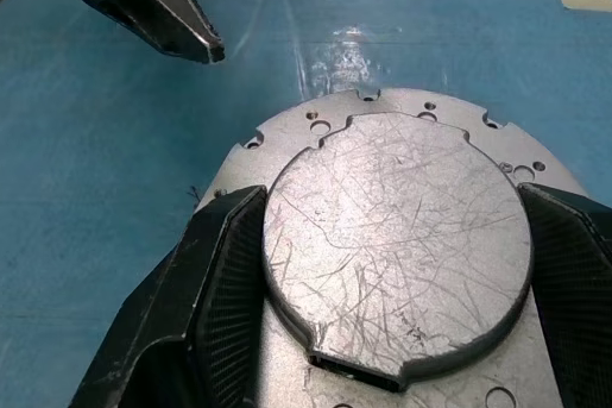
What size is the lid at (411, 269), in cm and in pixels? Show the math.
Actual size ≈ 5.2 cm
Endpoints: (322, 139), (470, 356)
Size in pixels = √((470 - 322)² + (356 - 139)²) = 263 px
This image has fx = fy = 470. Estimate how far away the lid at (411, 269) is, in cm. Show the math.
Distance from the camera = focal length · actual size / size in pixels = 470 · 5.2 / 263 = 9.3 cm
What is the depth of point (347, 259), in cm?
8.5
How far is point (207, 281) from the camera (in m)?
0.068
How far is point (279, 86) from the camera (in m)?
0.186
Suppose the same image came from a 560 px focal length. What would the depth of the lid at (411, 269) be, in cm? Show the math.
Distance from the camera = focal length · actual size / size in pixels = 560 · 5.2 / 263 = 11.1 cm
